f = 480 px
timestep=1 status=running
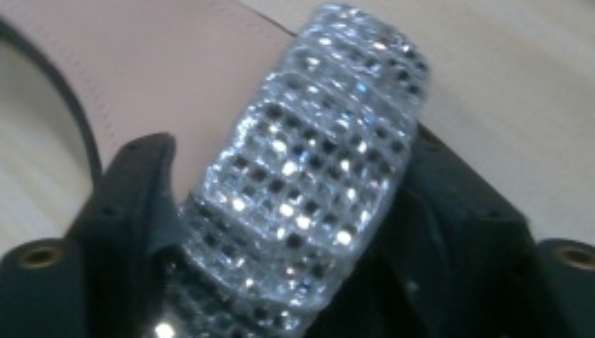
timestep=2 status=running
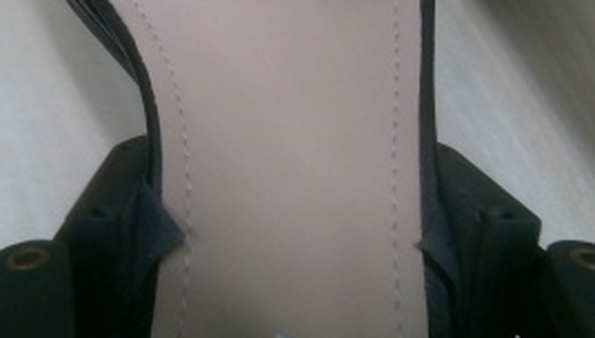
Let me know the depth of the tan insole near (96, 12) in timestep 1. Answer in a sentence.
Along the camera's viewing axis, the tan insole near (96, 12) in timestep 1 is 15.7 cm out.
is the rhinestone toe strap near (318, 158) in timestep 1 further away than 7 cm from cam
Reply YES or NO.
YES
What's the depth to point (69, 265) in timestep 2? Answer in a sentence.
Seen from the camera, point (69, 265) in timestep 2 lies at a depth of 6.1 cm.
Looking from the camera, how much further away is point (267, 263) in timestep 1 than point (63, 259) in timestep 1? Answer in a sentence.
Along the viewing axis, point (267, 263) in timestep 1 lies beyond point (63, 259) in timestep 1 by 3.4 cm.
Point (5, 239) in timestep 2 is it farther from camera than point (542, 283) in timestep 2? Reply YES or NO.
YES
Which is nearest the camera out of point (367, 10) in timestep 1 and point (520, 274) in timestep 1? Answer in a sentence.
Between point (367, 10) in timestep 1 and point (520, 274) in timestep 1, the one that comes first in depth is point (520, 274) in timestep 1.
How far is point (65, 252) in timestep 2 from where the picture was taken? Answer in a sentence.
The image puts point (65, 252) in timestep 2 at a depth of 6.3 cm.
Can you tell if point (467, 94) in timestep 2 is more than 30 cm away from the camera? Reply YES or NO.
NO
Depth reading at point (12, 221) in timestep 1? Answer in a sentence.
In camera coordinates, point (12, 221) in timestep 1 has a depth of 13.8 cm.
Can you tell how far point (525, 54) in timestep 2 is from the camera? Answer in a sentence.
Point (525, 54) in timestep 2 appears at a camera distance of 14.9 cm.
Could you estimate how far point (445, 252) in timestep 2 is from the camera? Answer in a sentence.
Point (445, 252) in timestep 2 sits 8.1 cm from the camera.
